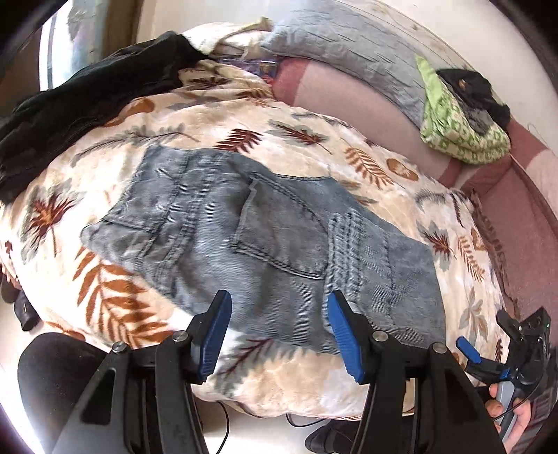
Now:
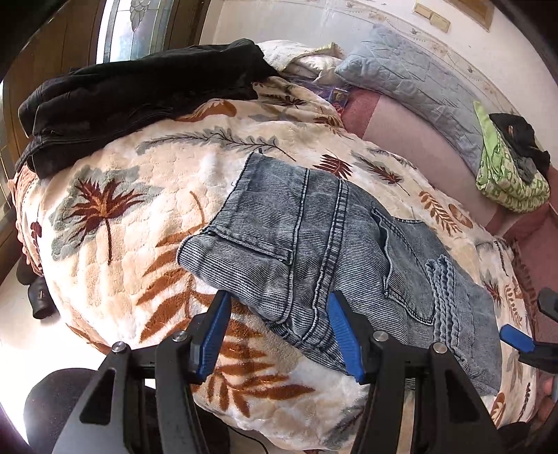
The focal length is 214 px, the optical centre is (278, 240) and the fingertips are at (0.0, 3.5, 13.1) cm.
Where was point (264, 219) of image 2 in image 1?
[146, 201]
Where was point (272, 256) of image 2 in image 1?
[140, 228]
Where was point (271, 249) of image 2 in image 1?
[142, 223]
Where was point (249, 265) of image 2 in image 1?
[116, 237]
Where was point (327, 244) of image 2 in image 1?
[187, 212]
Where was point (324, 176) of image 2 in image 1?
[201, 154]
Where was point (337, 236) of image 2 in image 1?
[198, 204]
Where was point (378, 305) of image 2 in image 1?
[227, 259]
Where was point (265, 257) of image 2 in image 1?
[135, 230]
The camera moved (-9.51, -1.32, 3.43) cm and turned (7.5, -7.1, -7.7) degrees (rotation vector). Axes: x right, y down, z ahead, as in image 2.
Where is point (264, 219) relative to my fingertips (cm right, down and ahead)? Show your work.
Match in image 1: (146, 201)
Lens distortion: too large to triangulate
Depth ~ 17.3 cm
Right of the camera = (x - centre x) * depth / focal length = (264 - 278) * 17.3 / 214 = -1.1 cm
Down from the camera = (y - centre y) * depth / focal length = (219 - 240) * 17.3 / 214 = -1.7 cm
From the fingertips = (right, down, depth) - fingertips = (-1.1, -1.7, 17.3) - (0.0, 3.5, 13.1) = (-1.1, -5.2, 4.2) cm
Between the fingers? no
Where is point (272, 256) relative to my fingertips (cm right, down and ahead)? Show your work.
Match in image 1: (140, 228)
Lens distortion: too large to triangulate
Depth ~ 14.1 cm
Right of the camera = (x - centre x) * depth / focal length = (272 - 278) * 14.1 / 214 = -0.4 cm
Down from the camera = (y - centre y) * depth / focal length = (256 - 240) * 14.1 / 214 = 1.1 cm
From the fingertips = (right, down, depth) - fingertips = (-0.4, 1.1, 14.1) - (0.0, 3.5, 13.1) = (-0.4, -2.4, 1.0) cm
Between the fingers? no
